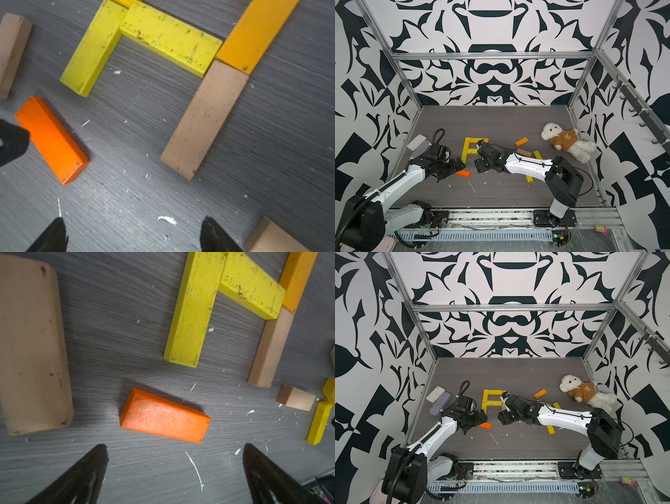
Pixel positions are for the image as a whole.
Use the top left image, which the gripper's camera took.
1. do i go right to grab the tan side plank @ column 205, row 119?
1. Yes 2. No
1
